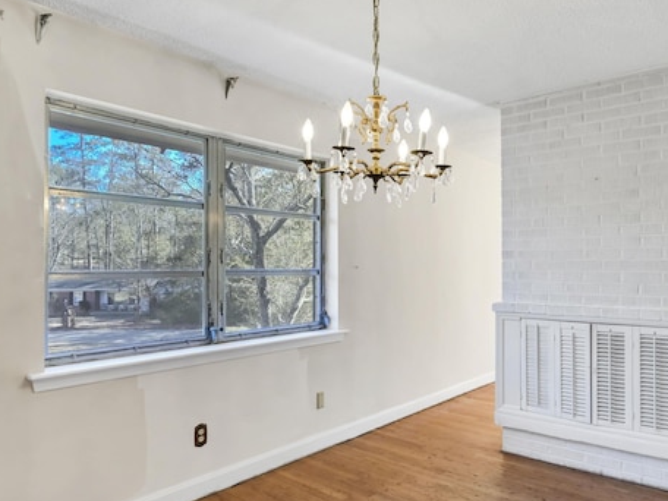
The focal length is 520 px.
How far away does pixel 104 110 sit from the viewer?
2.80 m

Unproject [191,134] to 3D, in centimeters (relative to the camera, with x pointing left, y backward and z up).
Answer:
(83, -316, 69)

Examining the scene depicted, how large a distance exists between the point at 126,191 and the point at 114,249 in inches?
12.6

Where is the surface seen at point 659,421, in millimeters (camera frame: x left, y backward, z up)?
(-1917, -2881, -1004)

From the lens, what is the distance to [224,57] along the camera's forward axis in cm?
299

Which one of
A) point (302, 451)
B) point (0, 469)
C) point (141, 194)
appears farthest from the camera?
point (302, 451)

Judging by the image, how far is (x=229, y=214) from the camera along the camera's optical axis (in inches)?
131

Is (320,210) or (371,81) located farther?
(320,210)

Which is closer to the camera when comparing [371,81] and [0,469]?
[0,469]

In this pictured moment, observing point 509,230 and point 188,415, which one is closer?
point 188,415

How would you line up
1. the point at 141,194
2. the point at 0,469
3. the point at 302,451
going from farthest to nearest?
1. the point at 302,451
2. the point at 141,194
3. the point at 0,469

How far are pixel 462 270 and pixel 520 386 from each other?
1.90 m

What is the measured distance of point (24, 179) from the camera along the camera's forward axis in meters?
2.48

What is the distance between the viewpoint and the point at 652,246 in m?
2.98

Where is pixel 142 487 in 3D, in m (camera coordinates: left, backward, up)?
(0.99, -2.79, -1.24)

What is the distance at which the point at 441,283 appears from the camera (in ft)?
16.2

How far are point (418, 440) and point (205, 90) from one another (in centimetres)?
283

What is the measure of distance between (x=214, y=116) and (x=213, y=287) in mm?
1030

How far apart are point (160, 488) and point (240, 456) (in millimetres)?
517

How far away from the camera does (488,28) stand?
2.52 metres

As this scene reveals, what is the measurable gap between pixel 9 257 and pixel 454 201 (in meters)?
3.81

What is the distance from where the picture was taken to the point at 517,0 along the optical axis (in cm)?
223

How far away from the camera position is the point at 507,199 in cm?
365
